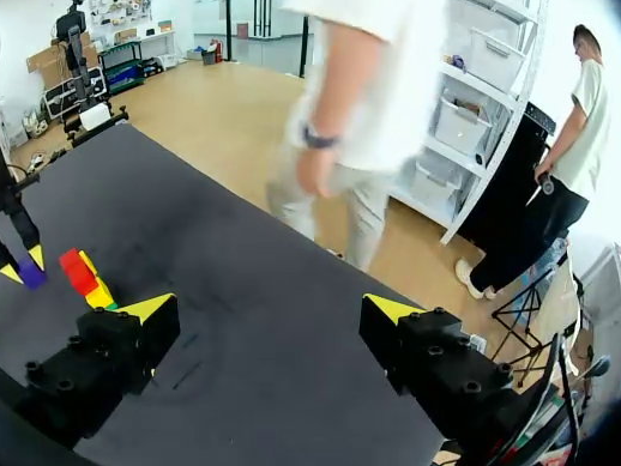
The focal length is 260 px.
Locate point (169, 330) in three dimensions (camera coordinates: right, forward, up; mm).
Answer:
(-61, 94, -45)

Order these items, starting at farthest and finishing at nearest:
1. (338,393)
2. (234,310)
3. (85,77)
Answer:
(85,77) > (234,310) > (338,393)

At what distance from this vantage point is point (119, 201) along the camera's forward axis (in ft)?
1.436

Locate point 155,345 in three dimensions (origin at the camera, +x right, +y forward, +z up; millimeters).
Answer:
(-58, 77, -46)

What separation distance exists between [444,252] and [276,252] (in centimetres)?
132.1

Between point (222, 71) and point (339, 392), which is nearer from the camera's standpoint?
point (339, 392)

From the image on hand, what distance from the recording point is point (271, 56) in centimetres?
294.1

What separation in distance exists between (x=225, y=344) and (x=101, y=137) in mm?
778

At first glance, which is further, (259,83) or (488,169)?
(259,83)

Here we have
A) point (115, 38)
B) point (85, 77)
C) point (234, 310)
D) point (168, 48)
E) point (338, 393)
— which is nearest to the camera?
point (338, 393)

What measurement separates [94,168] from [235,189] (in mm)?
1039

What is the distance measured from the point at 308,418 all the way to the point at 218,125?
7.255 ft

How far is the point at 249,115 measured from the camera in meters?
2.118

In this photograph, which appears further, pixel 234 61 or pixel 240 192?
pixel 234 61

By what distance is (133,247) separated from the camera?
380 mm

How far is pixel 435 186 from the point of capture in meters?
1.300

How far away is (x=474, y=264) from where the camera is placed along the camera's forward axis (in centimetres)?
137.3

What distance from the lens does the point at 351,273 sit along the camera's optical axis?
42.0 cm

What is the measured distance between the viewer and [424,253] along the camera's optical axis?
1386 mm

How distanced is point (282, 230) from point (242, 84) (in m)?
2.883

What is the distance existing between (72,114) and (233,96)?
1.912m

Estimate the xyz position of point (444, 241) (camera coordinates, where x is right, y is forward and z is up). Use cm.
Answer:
(83.9, 143.4, -6.8)

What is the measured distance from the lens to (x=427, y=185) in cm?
132.4
